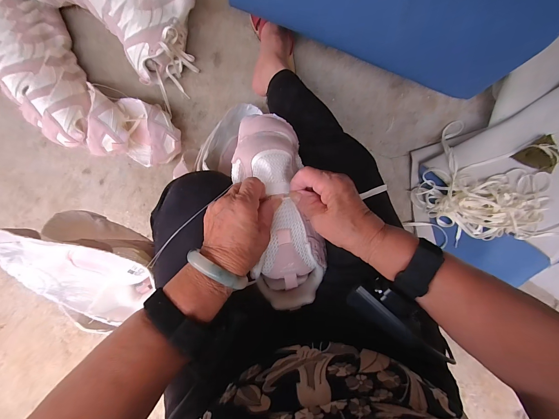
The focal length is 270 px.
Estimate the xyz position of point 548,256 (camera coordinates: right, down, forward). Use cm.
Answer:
(70.7, 12.3, 69.7)

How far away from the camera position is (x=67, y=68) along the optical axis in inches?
24.45

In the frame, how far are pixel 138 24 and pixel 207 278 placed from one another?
1.932 ft

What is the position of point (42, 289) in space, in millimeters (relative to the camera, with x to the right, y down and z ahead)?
(-324, 110, 363)

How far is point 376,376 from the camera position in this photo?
0.252 metres

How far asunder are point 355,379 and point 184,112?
0.683m

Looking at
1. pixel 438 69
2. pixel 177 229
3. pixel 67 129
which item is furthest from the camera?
pixel 67 129

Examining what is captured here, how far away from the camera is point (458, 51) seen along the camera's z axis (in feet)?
1.581

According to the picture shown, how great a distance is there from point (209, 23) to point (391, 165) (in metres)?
0.583

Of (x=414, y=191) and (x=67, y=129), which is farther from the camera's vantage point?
(x=414, y=191)

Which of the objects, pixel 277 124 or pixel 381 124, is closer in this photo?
pixel 277 124

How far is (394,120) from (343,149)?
0.401 metres

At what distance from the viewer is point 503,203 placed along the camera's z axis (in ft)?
2.076

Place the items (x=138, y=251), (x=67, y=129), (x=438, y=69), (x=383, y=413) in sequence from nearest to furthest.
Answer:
(x=383, y=413) < (x=138, y=251) < (x=438, y=69) < (x=67, y=129)

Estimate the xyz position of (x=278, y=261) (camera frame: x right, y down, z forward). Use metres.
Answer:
(-0.001, 0.063, 0.323)

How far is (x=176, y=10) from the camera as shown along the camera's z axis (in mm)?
569

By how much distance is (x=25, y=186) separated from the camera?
738 millimetres

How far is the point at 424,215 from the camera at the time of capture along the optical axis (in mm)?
683

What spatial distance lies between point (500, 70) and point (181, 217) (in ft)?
1.875

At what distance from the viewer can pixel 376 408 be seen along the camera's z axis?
22.4cm

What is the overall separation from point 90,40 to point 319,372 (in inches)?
35.48

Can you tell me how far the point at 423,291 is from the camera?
0.788 feet

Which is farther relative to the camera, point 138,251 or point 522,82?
point 522,82
